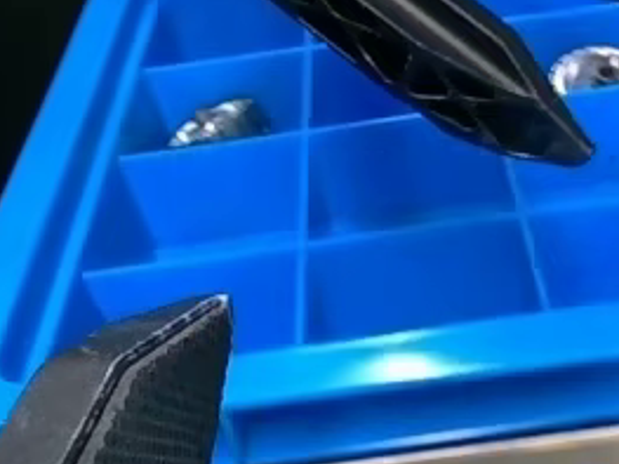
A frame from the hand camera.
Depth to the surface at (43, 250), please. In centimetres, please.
23.3 centimetres
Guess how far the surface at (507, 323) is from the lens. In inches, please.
7.0 inches
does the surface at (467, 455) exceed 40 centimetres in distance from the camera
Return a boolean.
false
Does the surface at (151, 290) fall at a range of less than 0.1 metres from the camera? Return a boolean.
false
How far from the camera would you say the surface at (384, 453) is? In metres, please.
0.185 metres
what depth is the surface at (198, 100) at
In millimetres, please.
311 millimetres
